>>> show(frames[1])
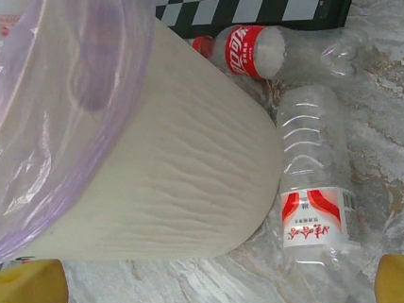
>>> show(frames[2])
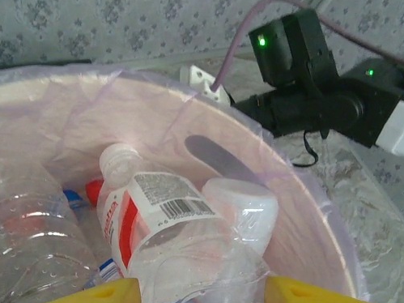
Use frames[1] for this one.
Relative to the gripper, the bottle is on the right.
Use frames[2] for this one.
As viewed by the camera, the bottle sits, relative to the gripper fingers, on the left.
